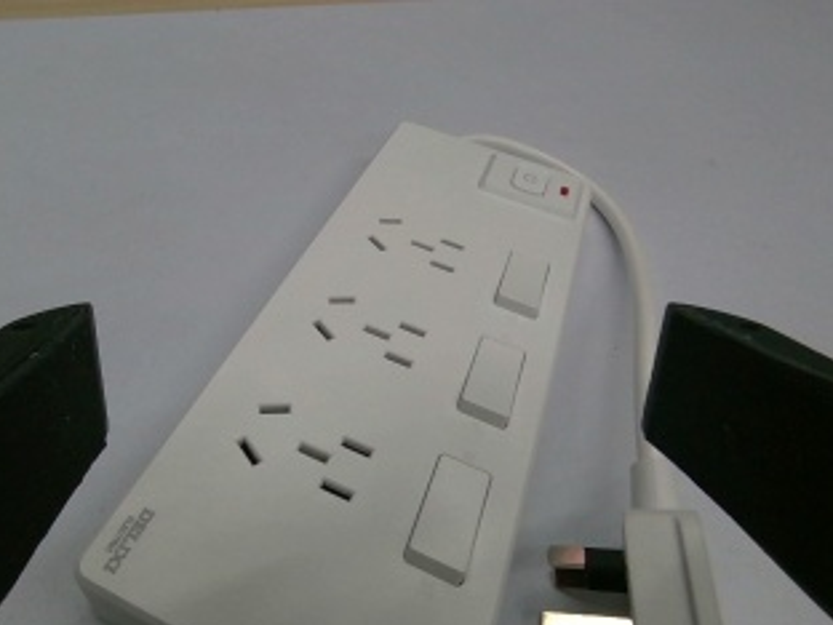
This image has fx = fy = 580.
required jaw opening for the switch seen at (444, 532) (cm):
1.4
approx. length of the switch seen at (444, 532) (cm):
2.8
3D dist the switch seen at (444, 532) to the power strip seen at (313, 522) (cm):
3.1
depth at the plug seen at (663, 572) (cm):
12.6
